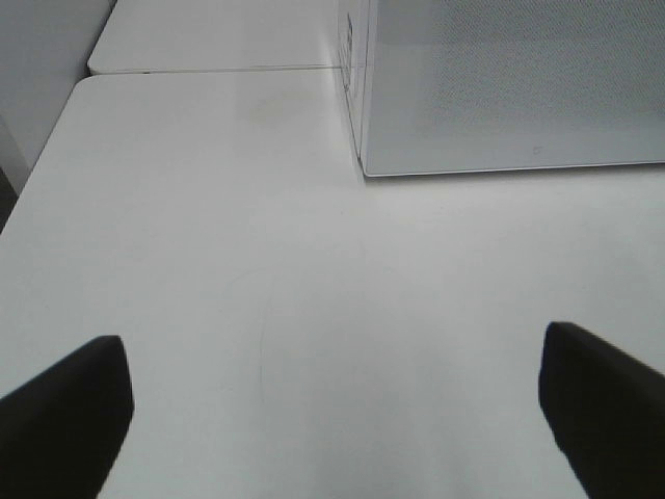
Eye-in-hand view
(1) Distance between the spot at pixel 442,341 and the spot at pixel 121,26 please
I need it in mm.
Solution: 695 millimeters
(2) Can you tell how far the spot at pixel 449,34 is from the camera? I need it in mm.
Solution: 431 millimeters
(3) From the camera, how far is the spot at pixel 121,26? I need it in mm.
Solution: 802 millimeters
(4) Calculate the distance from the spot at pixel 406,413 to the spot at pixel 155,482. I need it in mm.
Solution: 179 millimeters
